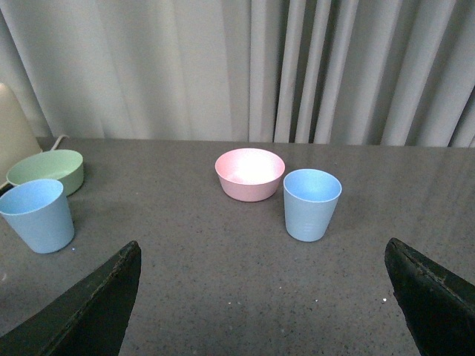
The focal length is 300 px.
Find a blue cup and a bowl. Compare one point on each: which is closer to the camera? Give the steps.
Blue cup: pixel (312, 190), depth ≈ 43.5 cm
Bowl: pixel (249, 172), depth ≈ 55.9 cm
Compare the depths: 43.5 < 55.9
Closer to the camera: blue cup
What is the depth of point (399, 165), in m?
0.60
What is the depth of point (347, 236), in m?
0.43
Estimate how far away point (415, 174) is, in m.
0.57
